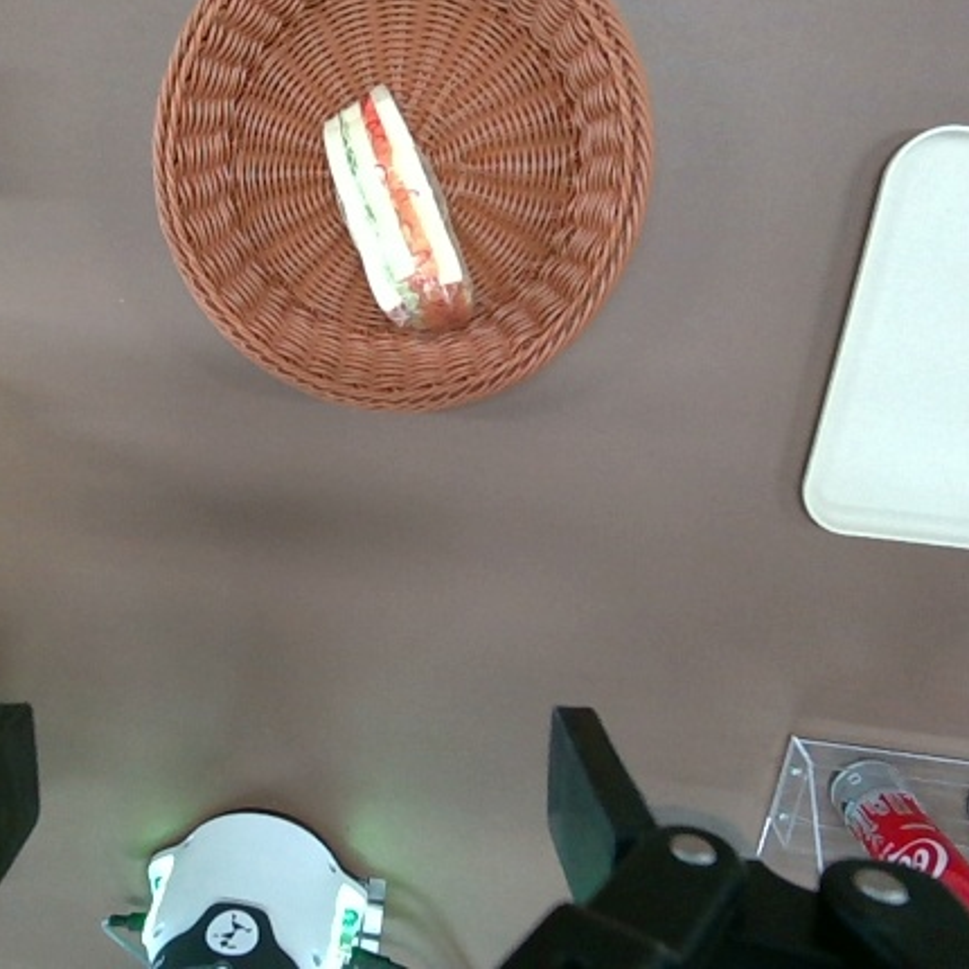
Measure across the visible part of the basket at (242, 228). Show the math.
True span ~ 29.0 cm
Edge pixels: (154, 149), (652, 149)
Apparent span = 652 - 154 = 498 px
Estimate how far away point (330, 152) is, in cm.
51.6
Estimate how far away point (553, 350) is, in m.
0.53
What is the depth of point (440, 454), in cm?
61.9
